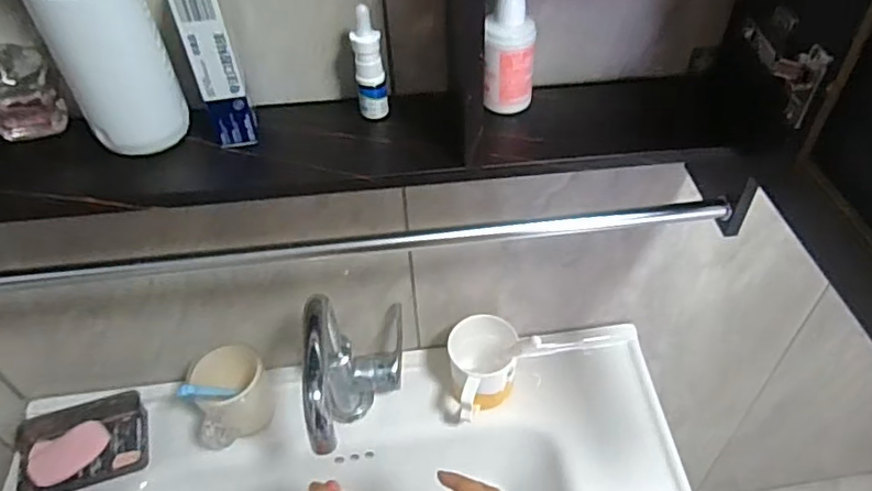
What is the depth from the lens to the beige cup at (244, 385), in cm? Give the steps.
Edge pixels: (218, 347), (236, 440)
Actual size across the view ≈ 11.4 cm
Size in pixels = √((236 − 218)² + (440 − 347)²) = 95 px
Focal length ≈ 640 px
Distance from the camera = focal length × actual size / size in pixels = 640 × 11.4 / 95 = 76.8 cm
